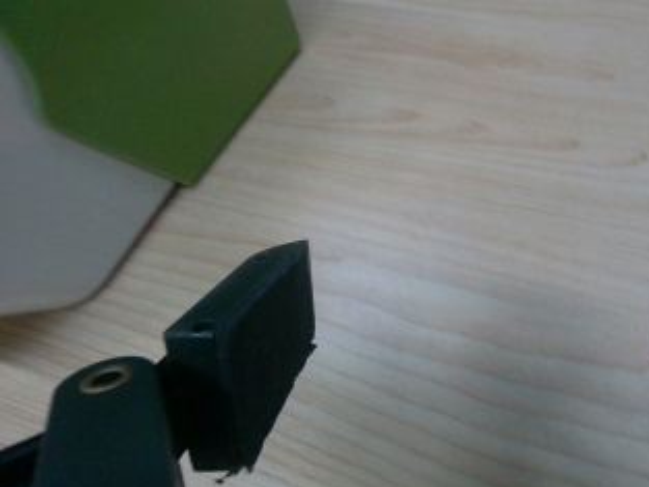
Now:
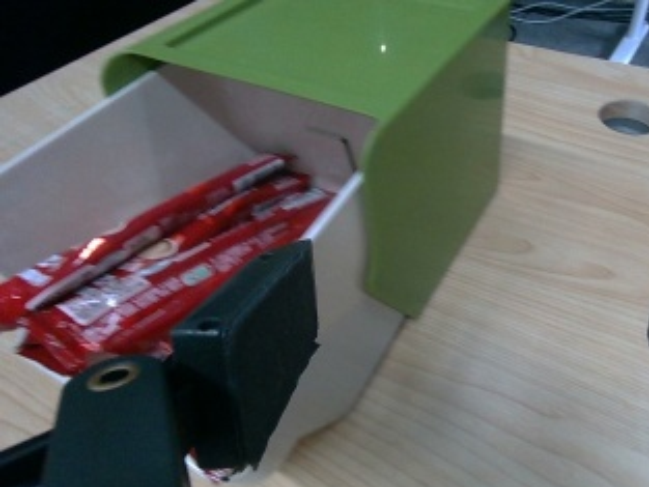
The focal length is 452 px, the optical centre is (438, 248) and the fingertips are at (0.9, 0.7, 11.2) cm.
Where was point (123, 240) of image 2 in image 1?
out of view
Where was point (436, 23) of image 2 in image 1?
out of view
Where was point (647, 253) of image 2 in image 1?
[458, 91]
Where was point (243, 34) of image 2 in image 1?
out of view
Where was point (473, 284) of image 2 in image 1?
[260, 145]
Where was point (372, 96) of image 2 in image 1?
out of view
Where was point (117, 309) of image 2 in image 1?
out of view
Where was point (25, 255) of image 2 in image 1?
out of view
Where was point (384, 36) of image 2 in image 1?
out of view
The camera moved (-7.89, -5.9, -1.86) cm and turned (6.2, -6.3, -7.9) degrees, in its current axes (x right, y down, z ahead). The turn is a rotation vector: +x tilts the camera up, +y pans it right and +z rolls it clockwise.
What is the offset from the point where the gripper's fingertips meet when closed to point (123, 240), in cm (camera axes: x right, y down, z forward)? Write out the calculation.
Same point in image 1: out of view, so can't triangulate
Depth ≈ 19.0 cm
Right of the camera ≈ -13.4 cm
Down from the camera ≈ -0.3 cm
Offset = (right, down, depth) - fingertips = (-13.4, -0.3, 19.0) - (0.9, 0.7, 11.2) = (-14.3, -1.0, 7.8) cm
Between the fingers? no
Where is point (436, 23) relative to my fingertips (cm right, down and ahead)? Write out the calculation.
Same point in image 1: out of view, so can't triangulate
Depth ≈ 20.9 cm
Right of the camera = (x - centre x) × depth / focal length = (436 - 438) × 20.9 / 452 = -0.1 cm
Down from the camera = (y - centre y) × depth / focal length = (23 - 248) × 20.9 / 452 = -10.4 cm
Offset = (right, down, depth) - fingertips = (-0.1, -10.4, 20.9) - (0.9, 0.7, 11.2) = (-1.0, -11.1, 9.7) cm
Between the fingers? no
